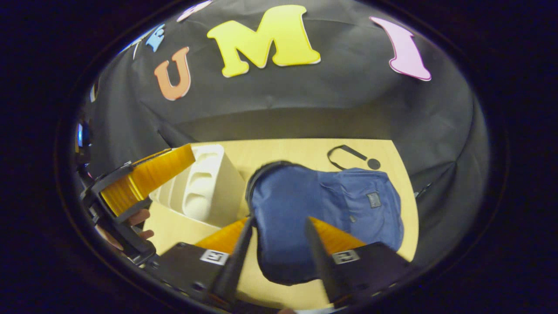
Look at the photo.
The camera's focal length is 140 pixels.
The surface at [263, 69] lies at a distance from the surface at [252, 74] of about 4.7 centimeters.
The surface at [221, 247] lies at a distance from the surface at [230, 127] of about 66.7 centimeters.
The surface at [345, 163] lies at a distance from the surface at [341, 233] of about 45.3 centimeters.
Of the pair the surface at [221, 247] and the surface at [263, 69], the one farther out is the surface at [263, 69].
The estimated depth of the surface at [341, 233] from the camera is 10.0 centimeters.
From where the picture was taken, the surface at [345, 163] is about 49.3 centimeters away.
